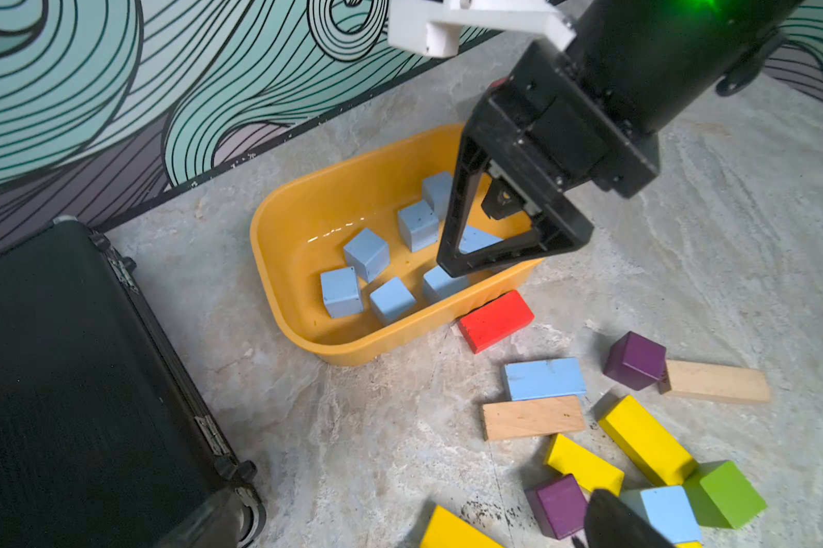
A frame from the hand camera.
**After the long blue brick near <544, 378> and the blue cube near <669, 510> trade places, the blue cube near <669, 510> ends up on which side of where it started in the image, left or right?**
left

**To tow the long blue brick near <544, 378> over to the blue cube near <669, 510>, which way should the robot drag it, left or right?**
right

